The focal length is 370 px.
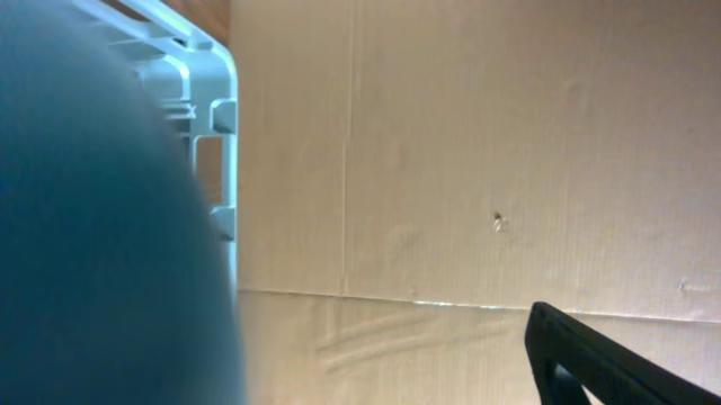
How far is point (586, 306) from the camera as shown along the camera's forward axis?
1.441 feet

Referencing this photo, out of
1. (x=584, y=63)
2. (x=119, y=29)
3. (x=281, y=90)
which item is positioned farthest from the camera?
(x=281, y=90)

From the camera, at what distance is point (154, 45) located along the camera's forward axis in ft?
0.937

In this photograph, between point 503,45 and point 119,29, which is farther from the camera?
point 503,45

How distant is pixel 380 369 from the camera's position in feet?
1.630

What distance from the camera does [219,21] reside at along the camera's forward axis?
47.6 cm

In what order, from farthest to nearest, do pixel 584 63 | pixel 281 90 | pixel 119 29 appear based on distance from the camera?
pixel 281 90, pixel 584 63, pixel 119 29

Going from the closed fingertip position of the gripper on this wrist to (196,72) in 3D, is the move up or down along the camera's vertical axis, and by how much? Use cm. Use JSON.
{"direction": "up", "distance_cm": 14.8}

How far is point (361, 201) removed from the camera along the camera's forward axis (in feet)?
1.594

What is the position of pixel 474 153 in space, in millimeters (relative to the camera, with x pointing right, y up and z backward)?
(146, 58, -453)

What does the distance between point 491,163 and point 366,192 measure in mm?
161

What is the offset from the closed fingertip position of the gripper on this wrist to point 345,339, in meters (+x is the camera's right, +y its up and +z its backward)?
(-0.016, -0.157, -0.409)

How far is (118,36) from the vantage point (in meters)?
0.265

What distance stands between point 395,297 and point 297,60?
34.4 centimetres

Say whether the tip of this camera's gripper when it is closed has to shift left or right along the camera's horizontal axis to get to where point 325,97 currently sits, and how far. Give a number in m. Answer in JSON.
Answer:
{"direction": "left", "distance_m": 0.042}

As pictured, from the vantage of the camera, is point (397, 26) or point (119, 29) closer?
point (119, 29)

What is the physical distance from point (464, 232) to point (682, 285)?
9.81 inches

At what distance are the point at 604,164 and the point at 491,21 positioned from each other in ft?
0.709

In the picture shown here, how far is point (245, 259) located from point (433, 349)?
287 millimetres

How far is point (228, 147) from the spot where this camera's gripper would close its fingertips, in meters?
0.279

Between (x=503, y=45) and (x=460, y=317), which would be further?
(x=460, y=317)

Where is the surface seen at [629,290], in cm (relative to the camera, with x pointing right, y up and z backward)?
(32.2, -10.7, -42.8)

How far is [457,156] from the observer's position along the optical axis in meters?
0.457

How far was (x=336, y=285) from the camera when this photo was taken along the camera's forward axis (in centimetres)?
50.0

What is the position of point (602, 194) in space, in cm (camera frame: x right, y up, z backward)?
(28.8, 0.8, -42.6)

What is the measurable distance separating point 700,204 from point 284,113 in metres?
0.508

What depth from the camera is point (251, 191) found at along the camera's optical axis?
515 mm
